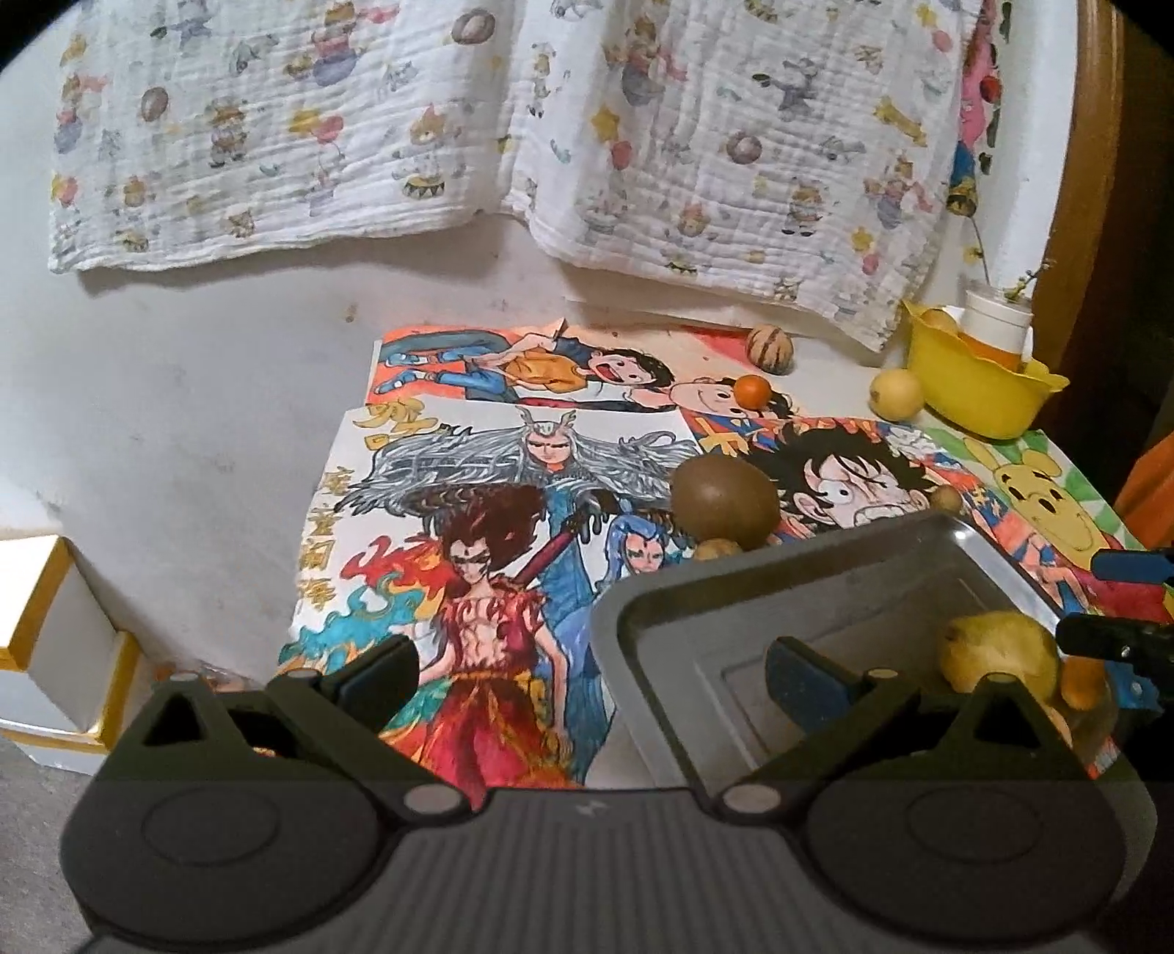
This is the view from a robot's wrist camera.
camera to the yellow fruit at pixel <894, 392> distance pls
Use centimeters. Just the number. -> 47.0
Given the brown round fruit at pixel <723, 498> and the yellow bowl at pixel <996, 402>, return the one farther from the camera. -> yellow bowl
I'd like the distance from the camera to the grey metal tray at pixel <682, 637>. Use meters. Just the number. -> 0.242
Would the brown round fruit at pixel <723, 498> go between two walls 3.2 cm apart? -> No
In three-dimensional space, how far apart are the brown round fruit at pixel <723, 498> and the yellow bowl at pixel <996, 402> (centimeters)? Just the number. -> 40.7
